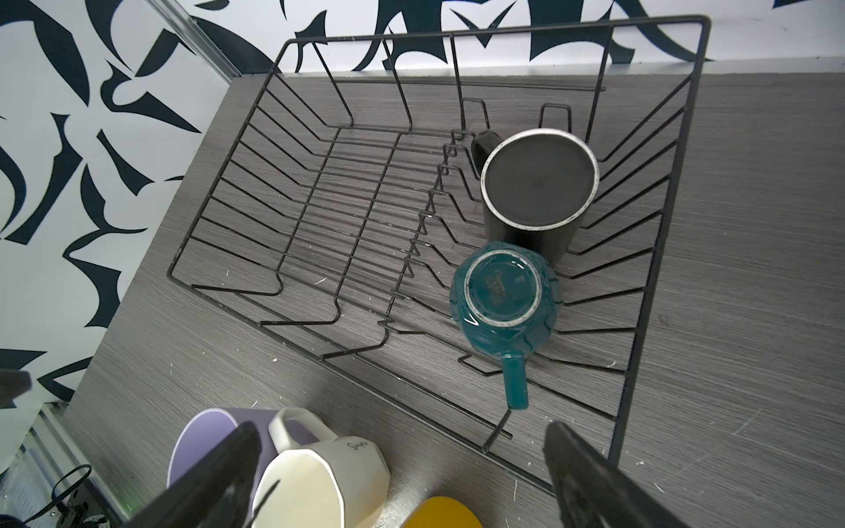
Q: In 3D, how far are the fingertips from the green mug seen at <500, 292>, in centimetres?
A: 11
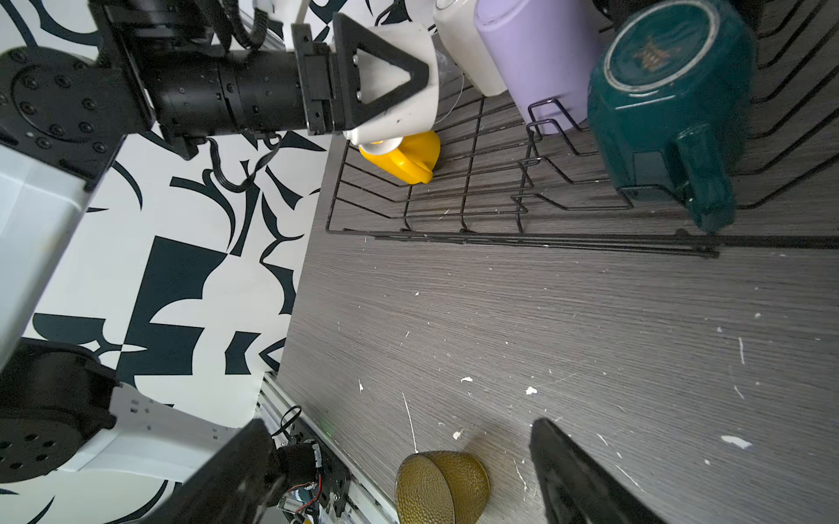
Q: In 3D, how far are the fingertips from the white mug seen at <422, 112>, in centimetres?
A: 24
